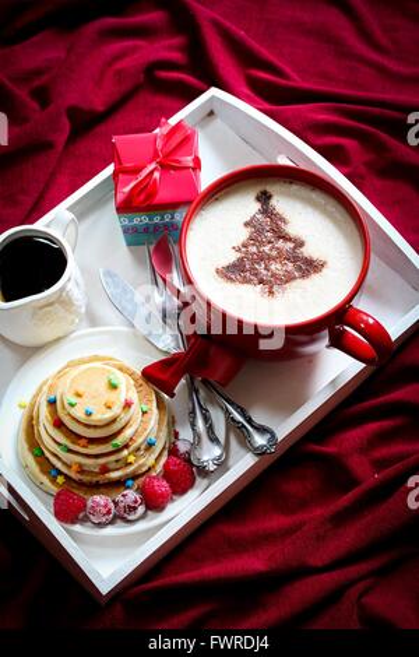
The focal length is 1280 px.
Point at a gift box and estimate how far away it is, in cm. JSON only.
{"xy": [155, 181], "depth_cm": 99.0}
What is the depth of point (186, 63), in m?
1.19
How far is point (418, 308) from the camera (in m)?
1.00
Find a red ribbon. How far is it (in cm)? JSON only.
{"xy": [194, 365], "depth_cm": 95.5}
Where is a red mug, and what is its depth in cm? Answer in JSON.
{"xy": [310, 330], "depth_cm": 90.8}
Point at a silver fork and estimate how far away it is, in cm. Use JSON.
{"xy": [199, 407], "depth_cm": 95.6}
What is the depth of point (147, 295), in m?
1.01
